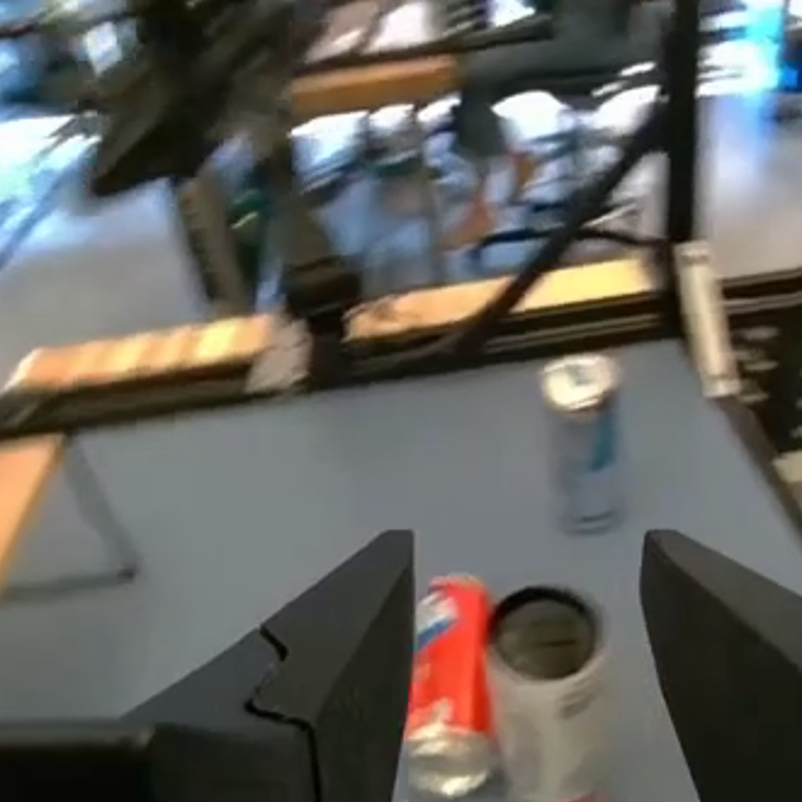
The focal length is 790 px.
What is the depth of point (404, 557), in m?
0.096
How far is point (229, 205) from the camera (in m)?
1.771
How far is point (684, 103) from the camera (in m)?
0.682
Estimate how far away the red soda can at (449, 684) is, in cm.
45.7
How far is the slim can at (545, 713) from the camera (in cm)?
36.2
